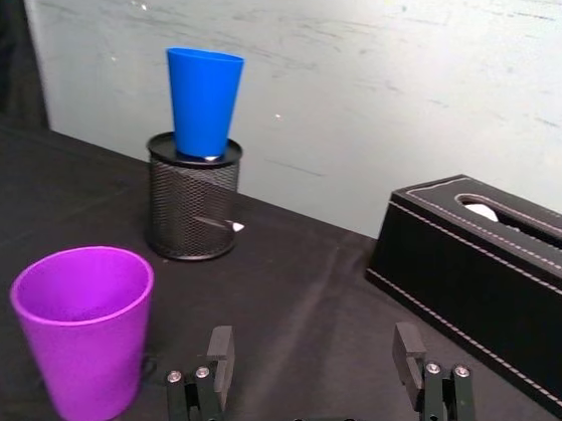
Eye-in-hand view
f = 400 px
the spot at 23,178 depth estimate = 46.4 cm
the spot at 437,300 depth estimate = 32.9 cm
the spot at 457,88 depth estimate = 60.3 cm
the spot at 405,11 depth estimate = 59.5 cm
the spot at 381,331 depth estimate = 32.2 cm
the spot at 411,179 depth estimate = 68.6 cm
